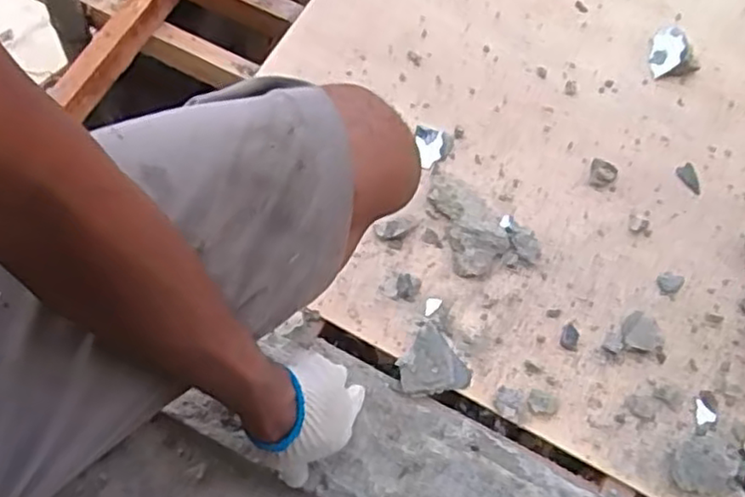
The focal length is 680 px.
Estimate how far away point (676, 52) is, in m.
0.973
